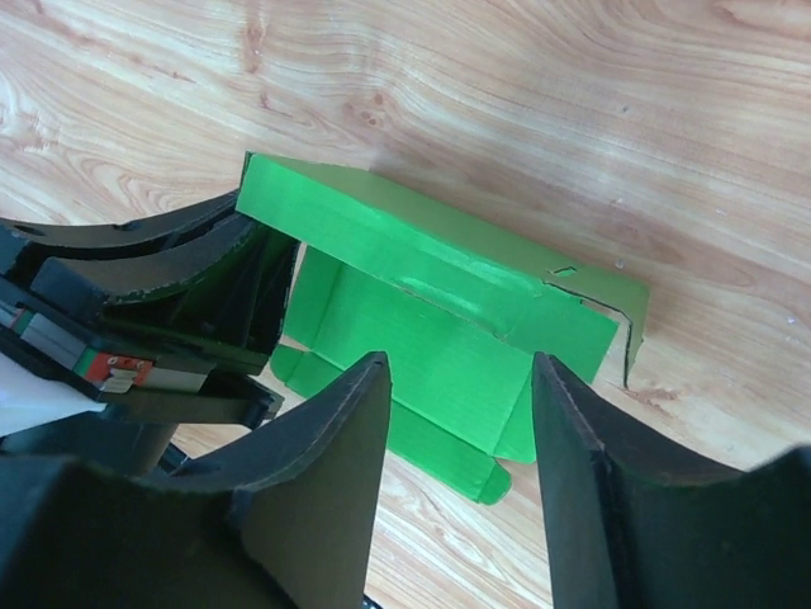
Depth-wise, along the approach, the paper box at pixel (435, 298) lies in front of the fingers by 3.3 centimeters.
